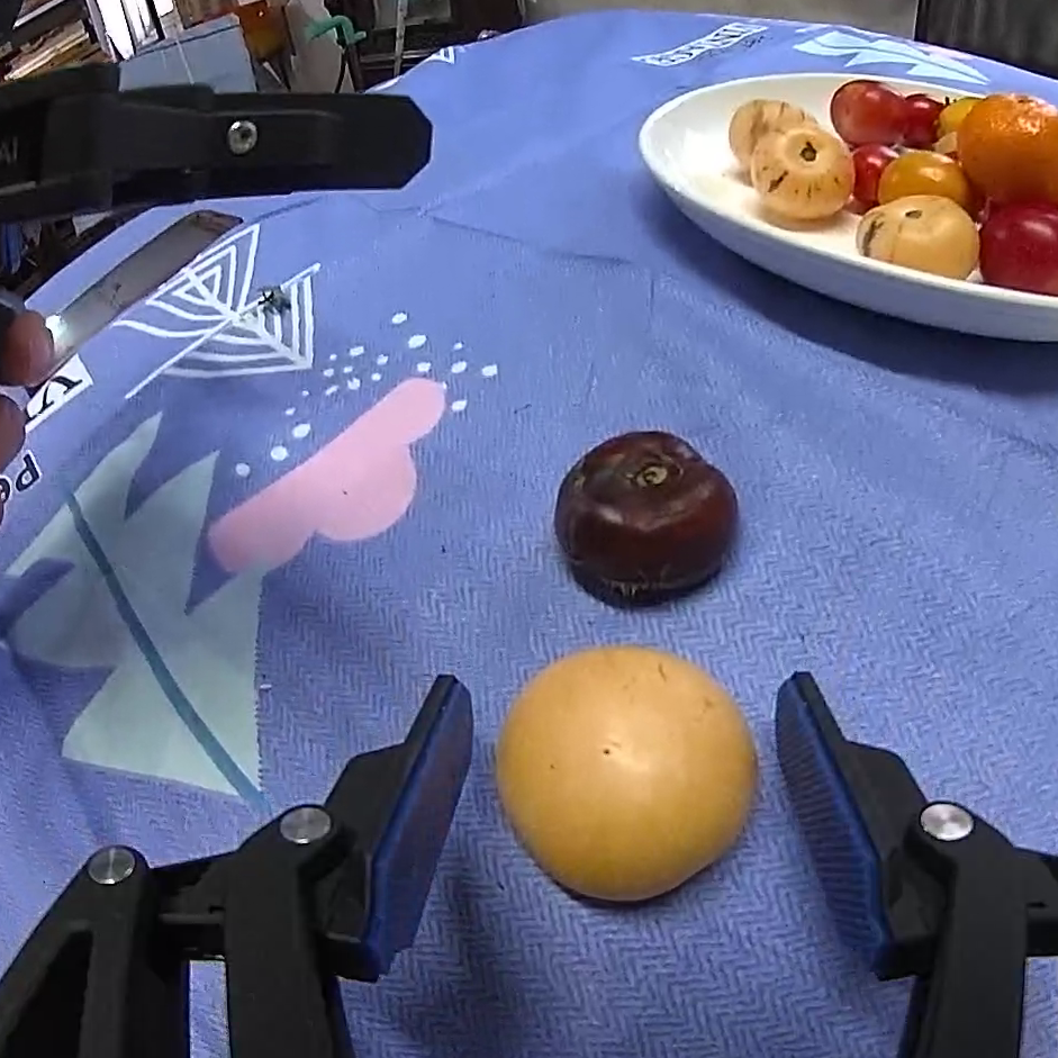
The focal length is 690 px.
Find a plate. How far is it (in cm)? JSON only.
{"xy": [688, 159], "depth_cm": 28.2}
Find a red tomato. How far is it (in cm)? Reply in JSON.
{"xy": [1031, 250], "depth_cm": 18.6}
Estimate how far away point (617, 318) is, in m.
0.228
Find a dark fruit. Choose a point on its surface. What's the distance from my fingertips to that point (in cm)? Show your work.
Where the fingertips would meet: pixel (632, 705), depth ≈ 12.9 cm
Dark fruit: pixel (644, 514), depth ≈ 14.8 cm
Forward = object depth − fingertip depth = 14.8 − 12.9 = 1.9 cm
Right of the fingertips ≈ 0.3 cm
Down from the fingertips ≈ -3.7 cm
Straight-line distance = √(forward² + right² + down²) = √(1.9² + 0.3² + (-3.7)²) = 4.2 cm
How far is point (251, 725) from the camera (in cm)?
13.8
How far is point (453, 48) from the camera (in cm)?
50.6
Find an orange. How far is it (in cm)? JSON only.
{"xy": [1019, 148], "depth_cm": 18.5}
